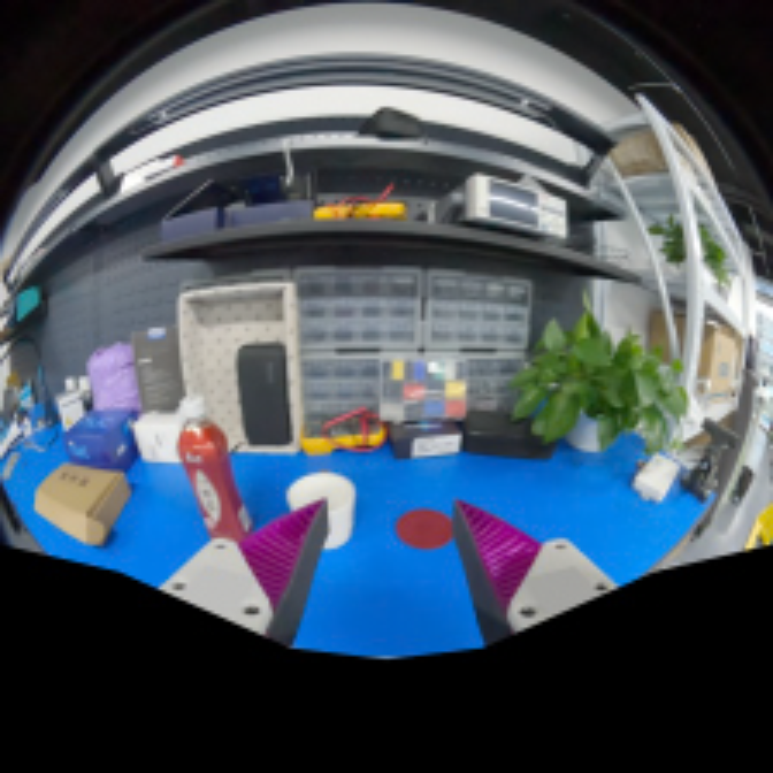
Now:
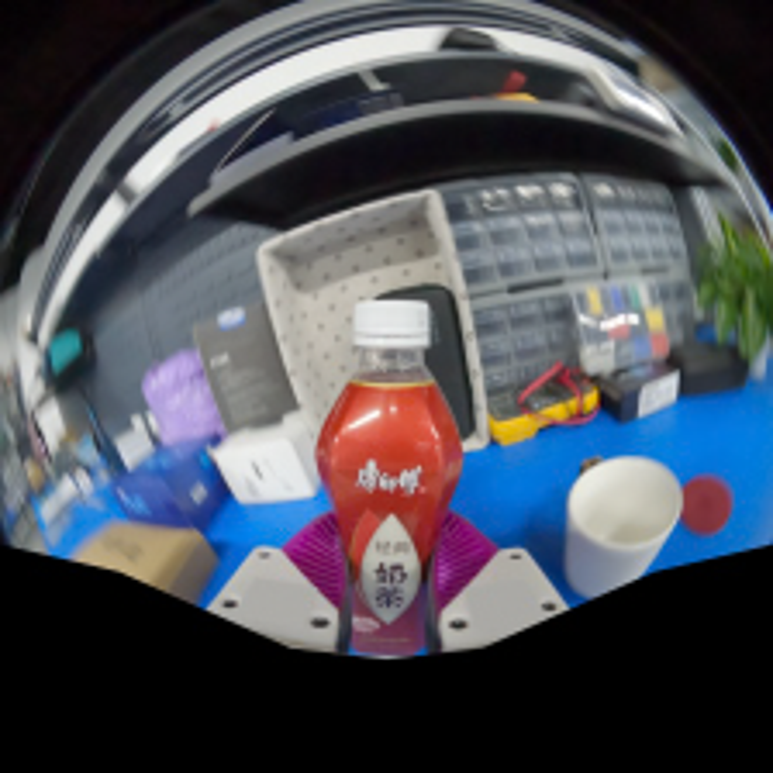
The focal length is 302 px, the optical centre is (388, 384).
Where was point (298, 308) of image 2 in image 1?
[198, 337]
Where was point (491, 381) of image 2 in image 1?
[314, 409]
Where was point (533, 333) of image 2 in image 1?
[351, 382]
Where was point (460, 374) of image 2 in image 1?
[283, 404]
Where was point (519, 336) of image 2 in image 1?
[339, 383]
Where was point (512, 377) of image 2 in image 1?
[331, 410]
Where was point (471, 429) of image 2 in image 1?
[288, 440]
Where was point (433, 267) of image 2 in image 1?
[285, 328]
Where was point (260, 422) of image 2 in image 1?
[164, 408]
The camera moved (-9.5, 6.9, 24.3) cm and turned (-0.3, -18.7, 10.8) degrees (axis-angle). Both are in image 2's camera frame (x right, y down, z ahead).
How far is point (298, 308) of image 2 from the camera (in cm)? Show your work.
Match in image 1: (198, 337)
Lens distortion: too large to triangulate
Depth by eye ≈ 44.1 cm
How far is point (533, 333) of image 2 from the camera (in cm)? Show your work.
Match in image 1: (351, 382)
Lens distortion: too large to triangulate
Depth by eye ≈ 44.0 cm
